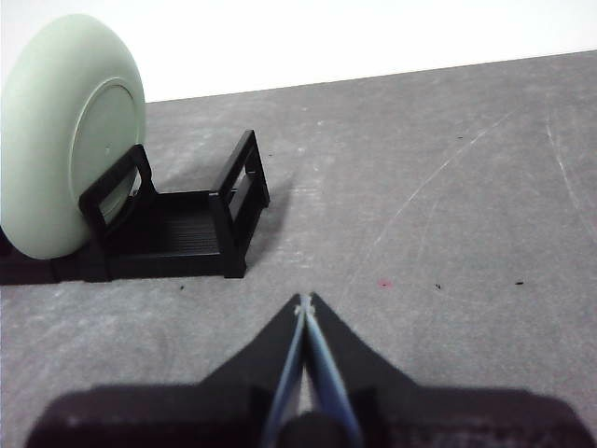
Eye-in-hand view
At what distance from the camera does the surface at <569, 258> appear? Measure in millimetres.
301 millimetres
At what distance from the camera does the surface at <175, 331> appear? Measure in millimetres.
299 millimetres
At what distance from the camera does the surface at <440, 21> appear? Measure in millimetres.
689 millimetres
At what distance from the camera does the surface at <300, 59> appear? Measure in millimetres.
747 millimetres
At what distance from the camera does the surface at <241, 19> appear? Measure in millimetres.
721 millimetres
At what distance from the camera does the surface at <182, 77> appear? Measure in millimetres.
788 millimetres
